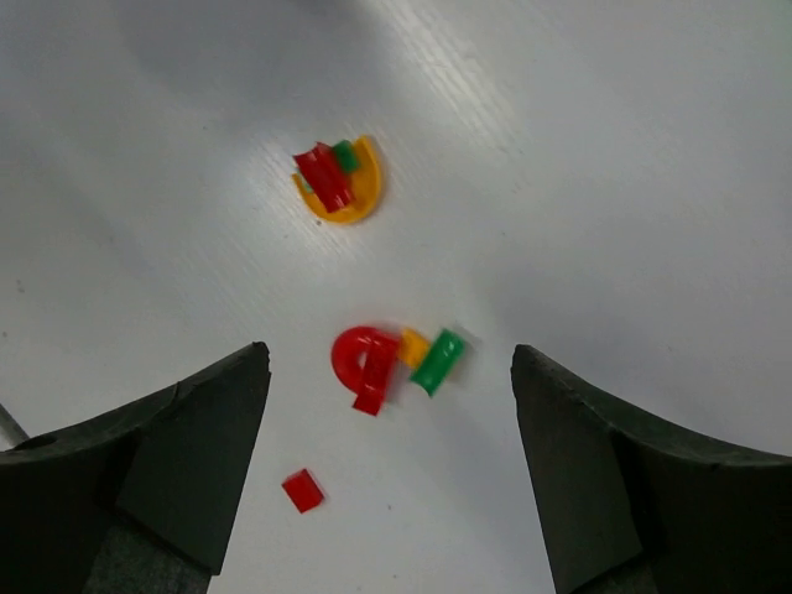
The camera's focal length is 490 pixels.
**Question:** Along the horizontal axis of the image, is the small red brick at (300, 491) left or right of the green brick at (436, 359)?
**Answer:** left

**Question:** From what you can see, is the small red brick at (300, 491) too wide to fit between fingers opened to 2 inches? True or false?
**Answer:** false

**Question:** Up or down in the image: which way must the green brick at (436, 359) move to reach the small red brick at (300, 491)?
**Answer:** down

